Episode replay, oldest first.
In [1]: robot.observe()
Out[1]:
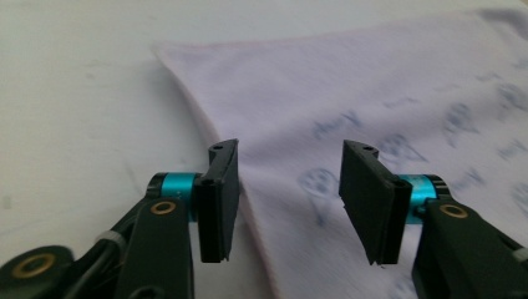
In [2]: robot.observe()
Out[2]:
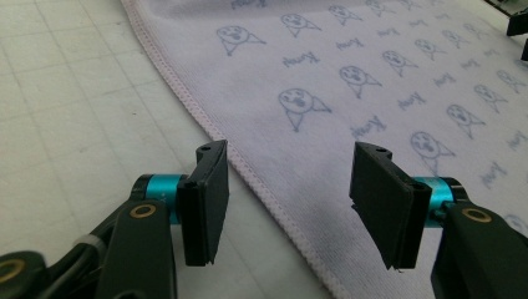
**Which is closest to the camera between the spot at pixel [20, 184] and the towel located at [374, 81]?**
The spot at pixel [20, 184] sits closer.

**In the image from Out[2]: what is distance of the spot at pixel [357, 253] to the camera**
109 mm from the camera.

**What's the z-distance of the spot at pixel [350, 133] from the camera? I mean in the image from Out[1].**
Approximately 145 mm.

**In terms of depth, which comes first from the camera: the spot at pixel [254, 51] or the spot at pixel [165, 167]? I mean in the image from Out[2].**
The spot at pixel [165, 167] is nearer.

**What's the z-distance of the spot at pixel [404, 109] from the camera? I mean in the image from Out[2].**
The camera is 177 mm from the spot at pixel [404, 109].

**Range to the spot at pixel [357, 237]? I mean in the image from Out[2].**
About 113 mm from the camera.

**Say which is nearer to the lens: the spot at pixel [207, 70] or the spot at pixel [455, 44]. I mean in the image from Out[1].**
The spot at pixel [207, 70] is nearer the lens.

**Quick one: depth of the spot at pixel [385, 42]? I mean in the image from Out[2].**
It's 221 mm away.

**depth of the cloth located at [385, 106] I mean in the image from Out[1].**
Depth: 169 mm.

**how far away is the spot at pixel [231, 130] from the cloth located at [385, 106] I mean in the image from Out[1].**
I get 104 mm.

